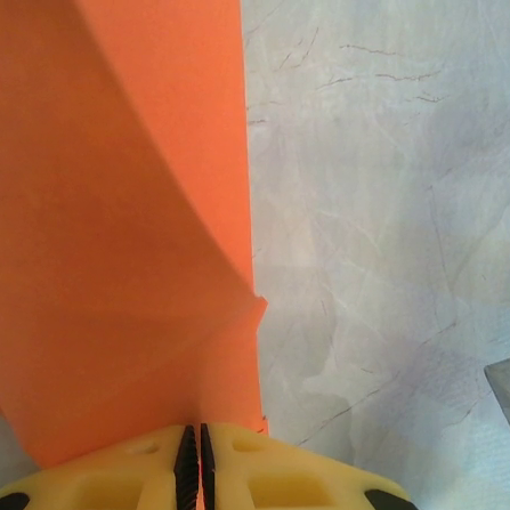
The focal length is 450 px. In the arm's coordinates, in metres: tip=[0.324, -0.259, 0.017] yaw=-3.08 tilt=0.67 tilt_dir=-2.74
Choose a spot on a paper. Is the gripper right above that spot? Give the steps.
Paper: pixel (95, 228)
Spot straight below the gripper: (191, 442)
Offset right in the image ≈ -0.019 m
Offset up in the image ≈ 0.047 m
Image right, in the arm's axes = (cos(yaw), sin(yaw)) = (cos(-3.08), sin(-3.08)) = (-0.998, -0.062)
Image up, in the arm's axes = (-sin(yaw), cos(yaw)) = (0.062, -0.998)
Move = offset right * image right + offset up * image up = -0.019 * (-0.998, -0.062) + 0.047 * (0.062, -0.998) = (0.022, -0.046) m
Goal = tip + move = (0.324, -0.259) + (0.022, -0.046) = (0.346, -0.305) m
Length of the move = sqrt(0.022^2 + (-0.046)^2) = 0.051 m
Lined up (within 0.02 m)? 0.051 >= 0.02, so no
